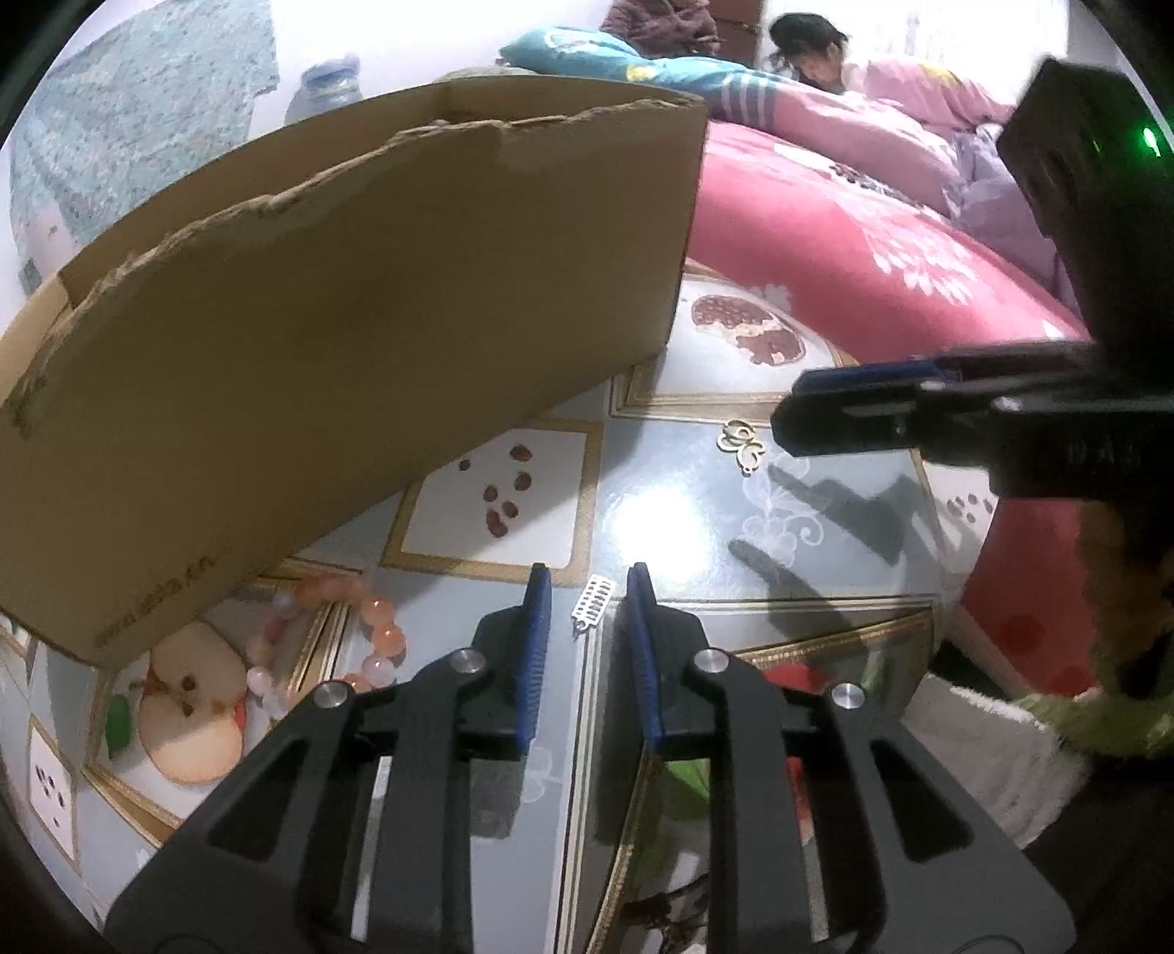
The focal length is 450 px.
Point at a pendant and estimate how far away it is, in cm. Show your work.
Location: (593, 602)
Edge pixels: (576, 639), (605, 577)
Apparent size = √((605 − 576)² + (639 − 577)²) = 68 px
Physical size ≈ 2.1 cm
Depth = focal length × physical size / apparent size = 450 × 2.1 / 68 = 13.9 cm
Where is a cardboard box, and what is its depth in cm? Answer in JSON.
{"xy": [366, 330], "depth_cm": 9.9}
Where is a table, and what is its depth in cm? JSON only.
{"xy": [660, 514], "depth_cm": 14.9}
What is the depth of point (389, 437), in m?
0.129
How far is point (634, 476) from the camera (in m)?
0.158
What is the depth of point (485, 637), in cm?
8.9
